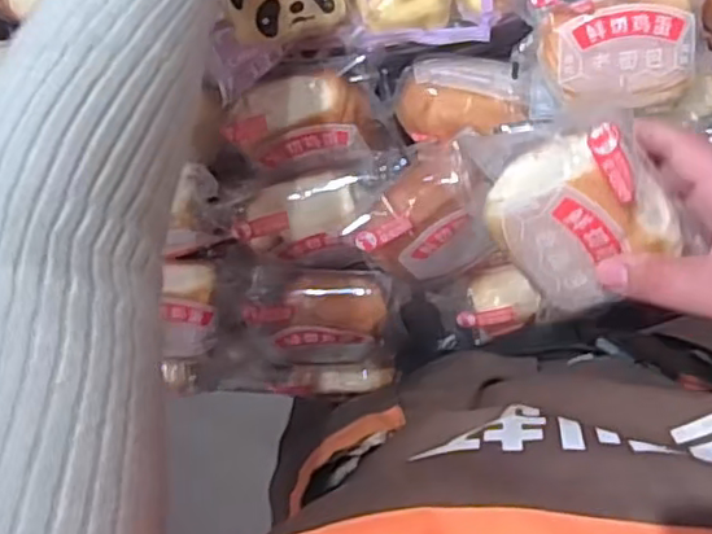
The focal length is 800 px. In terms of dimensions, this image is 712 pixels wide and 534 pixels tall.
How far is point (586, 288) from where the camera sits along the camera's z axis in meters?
0.387

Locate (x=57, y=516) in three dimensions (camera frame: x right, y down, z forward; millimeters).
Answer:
(-96, 80, 257)

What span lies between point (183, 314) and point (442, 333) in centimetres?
20.2

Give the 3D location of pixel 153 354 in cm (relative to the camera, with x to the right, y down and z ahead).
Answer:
(-8.7, 3.7, 34.2)

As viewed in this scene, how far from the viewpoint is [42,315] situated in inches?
11.88

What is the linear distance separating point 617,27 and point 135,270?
0.295 meters

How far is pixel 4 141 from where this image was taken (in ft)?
1.093

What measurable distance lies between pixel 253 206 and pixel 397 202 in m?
0.108

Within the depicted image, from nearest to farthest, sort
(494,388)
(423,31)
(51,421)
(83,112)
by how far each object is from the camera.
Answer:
(51,421) → (83,112) → (494,388) → (423,31)

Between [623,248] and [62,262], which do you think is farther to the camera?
[623,248]

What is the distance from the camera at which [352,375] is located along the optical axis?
61.8 cm

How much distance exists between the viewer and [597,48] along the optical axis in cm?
45.0

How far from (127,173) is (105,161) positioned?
0.012 meters

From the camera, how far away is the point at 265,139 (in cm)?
53.3

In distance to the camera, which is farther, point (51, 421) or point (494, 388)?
point (494, 388)

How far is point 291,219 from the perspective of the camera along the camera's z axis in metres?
0.541

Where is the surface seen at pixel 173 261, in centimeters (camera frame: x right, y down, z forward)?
(-13.8, -0.4, 60.1)

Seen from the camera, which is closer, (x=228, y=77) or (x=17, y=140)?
(x=17, y=140)

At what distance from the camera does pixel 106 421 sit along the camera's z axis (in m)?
0.291

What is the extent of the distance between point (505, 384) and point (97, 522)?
0.788 feet

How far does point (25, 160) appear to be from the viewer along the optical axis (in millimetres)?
330

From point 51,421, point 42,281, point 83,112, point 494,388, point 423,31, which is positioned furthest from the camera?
point 423,31

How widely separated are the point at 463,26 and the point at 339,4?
3.33 inches
